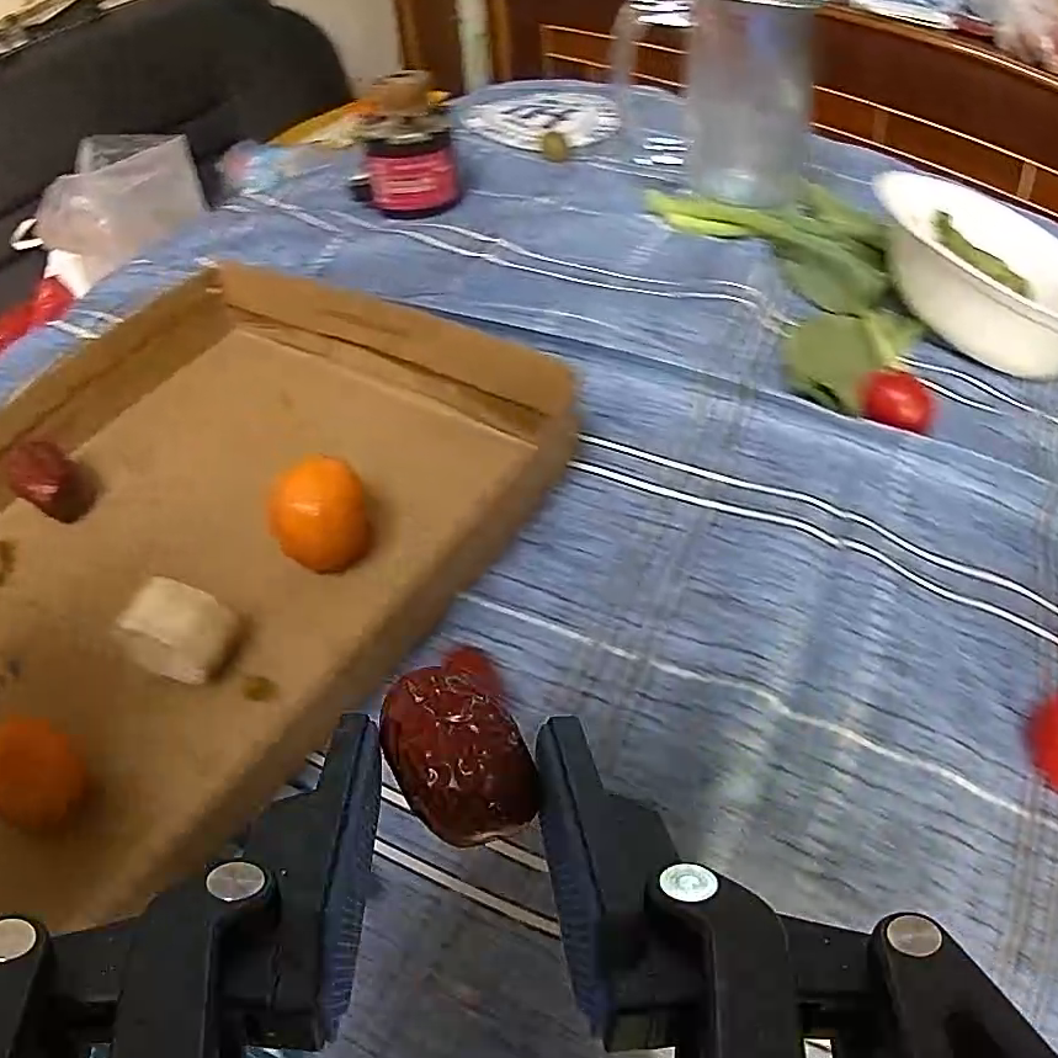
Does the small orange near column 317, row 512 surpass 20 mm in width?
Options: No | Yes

Yes

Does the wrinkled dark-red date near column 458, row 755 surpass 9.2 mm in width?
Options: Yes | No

Yes

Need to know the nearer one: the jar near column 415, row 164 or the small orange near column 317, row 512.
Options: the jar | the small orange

the small orange

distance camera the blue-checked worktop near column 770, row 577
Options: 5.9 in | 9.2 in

9.2 in

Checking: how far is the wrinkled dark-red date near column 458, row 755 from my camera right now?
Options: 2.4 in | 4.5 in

4.5 in

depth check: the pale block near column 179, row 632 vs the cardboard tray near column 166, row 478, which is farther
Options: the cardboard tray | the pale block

the cardboard tray

